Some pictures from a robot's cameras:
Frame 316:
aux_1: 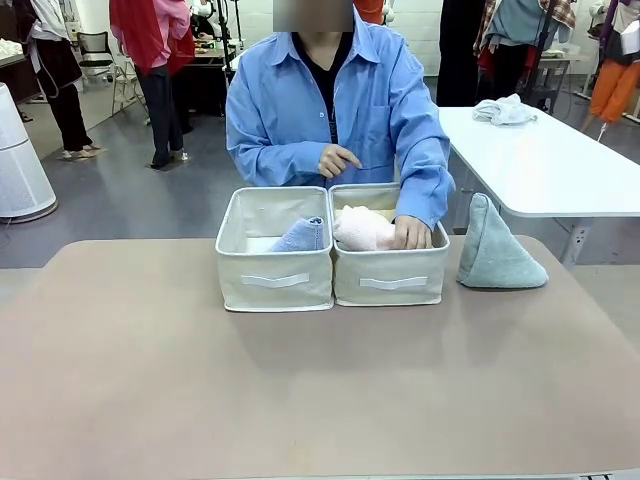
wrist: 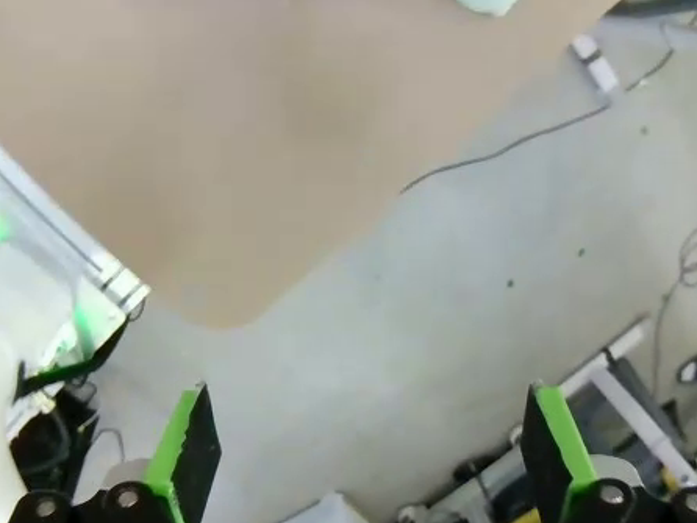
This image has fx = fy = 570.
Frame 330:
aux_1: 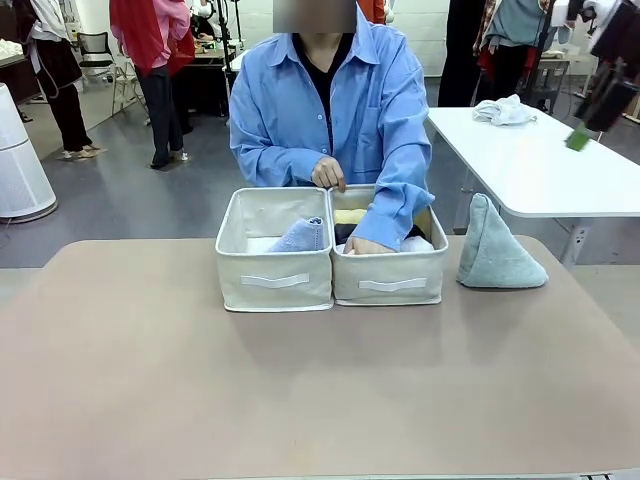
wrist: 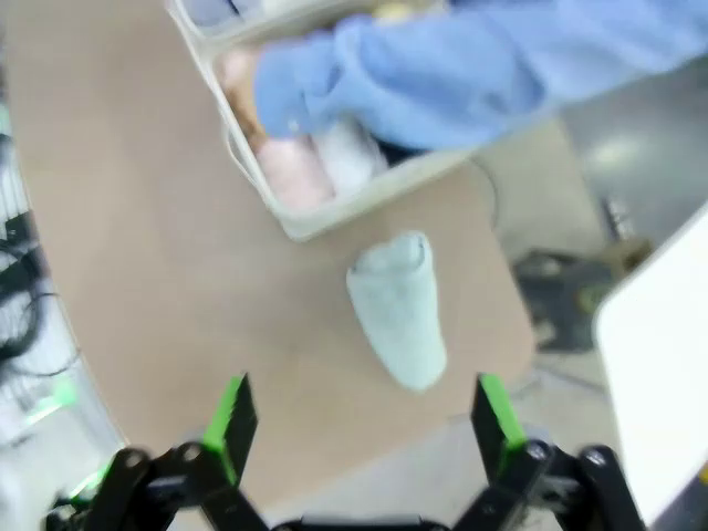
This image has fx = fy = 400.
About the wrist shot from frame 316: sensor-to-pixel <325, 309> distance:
1.60 m
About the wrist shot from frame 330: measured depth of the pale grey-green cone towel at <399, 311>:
0.40 m
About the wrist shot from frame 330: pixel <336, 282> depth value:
0.52 m
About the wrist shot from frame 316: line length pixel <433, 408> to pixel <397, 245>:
0.60 m
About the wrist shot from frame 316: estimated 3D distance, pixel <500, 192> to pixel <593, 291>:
0.50 m
